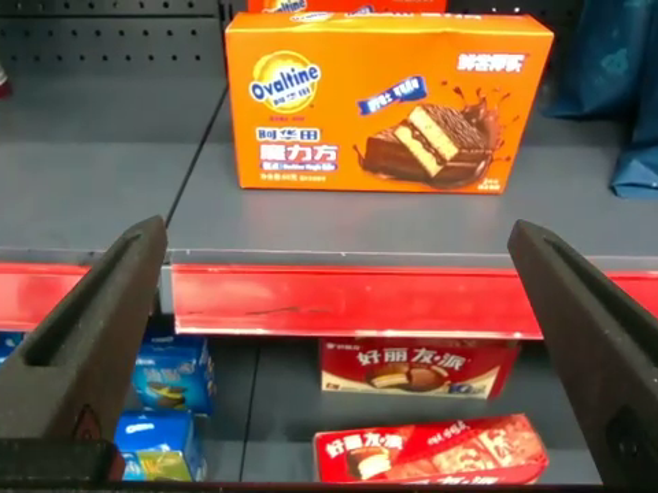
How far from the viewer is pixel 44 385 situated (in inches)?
2.68

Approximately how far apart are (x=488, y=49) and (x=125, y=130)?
0.287 meters

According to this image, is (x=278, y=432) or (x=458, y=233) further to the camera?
(x=278, y=432)

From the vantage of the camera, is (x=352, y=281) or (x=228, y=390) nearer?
(x=352, y=281)

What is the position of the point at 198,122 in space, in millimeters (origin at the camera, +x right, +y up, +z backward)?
(-115, 109, -388)

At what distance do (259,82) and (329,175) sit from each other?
0.074 metres

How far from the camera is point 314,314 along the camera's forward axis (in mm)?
263

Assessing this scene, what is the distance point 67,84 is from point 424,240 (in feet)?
1.355

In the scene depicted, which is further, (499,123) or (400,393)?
(400,393)

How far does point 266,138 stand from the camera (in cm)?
28.5

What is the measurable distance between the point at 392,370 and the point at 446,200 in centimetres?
39.1

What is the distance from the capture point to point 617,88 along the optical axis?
0.382 m

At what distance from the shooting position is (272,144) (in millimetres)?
287

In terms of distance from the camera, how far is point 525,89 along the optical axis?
0.268 meters

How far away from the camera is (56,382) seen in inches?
2.71

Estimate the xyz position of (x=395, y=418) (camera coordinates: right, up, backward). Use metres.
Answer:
(0.094, -0.243, -0.638)

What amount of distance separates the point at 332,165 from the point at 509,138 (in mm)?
112

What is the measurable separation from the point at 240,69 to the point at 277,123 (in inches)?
1.52

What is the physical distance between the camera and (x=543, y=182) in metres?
0.323

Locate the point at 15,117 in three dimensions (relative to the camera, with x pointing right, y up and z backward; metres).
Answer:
(-0.281, 0.117, -0.389)

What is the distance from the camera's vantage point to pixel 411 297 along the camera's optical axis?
10.32 inches
